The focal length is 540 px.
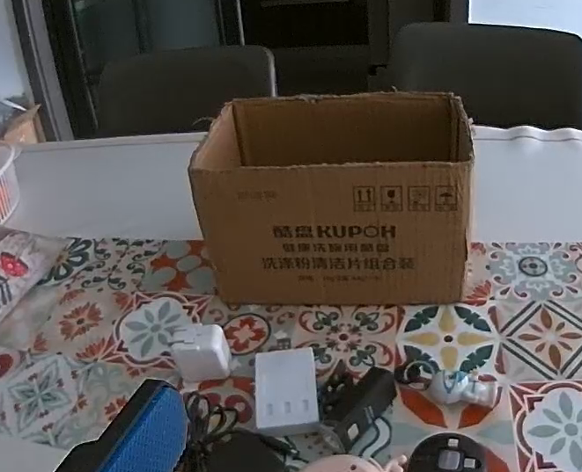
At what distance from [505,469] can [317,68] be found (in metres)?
3.156

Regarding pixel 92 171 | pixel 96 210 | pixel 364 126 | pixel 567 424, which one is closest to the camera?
pixel 567 424

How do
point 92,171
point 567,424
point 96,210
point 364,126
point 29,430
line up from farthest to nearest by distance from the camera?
1. point 92,171
2. point 96,210
3. point 364,126
4. point 29,430
5. point 567,424

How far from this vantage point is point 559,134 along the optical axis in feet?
2.442

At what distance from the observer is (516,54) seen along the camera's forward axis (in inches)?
34.64

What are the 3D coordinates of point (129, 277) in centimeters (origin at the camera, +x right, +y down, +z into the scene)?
(-18.4, 4.6, 59.6)

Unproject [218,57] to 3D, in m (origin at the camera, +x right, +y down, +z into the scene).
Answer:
(-0.133, -0.306, 0.905)

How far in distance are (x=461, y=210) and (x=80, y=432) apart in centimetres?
37.3

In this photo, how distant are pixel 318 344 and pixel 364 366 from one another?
0.048 meters

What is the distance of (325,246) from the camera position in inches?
18.06

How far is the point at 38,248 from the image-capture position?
59.9 cm

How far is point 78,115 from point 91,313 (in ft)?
5.629

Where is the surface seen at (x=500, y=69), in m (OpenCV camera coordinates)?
(0.369, -0.304, 0.894)

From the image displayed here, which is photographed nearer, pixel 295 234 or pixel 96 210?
pixel 295 234

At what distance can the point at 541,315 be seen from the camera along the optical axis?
457 millimetres

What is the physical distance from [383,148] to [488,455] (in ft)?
1.060

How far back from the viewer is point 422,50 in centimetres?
93.0

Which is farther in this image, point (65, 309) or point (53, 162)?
point (53, 162)

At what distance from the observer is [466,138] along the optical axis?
17.65 inches

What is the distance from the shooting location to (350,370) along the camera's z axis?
44.5 cm

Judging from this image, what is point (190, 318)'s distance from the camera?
52.5 cm

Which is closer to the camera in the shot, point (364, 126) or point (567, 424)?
point (567, 424)

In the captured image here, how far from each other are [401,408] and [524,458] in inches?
4.08
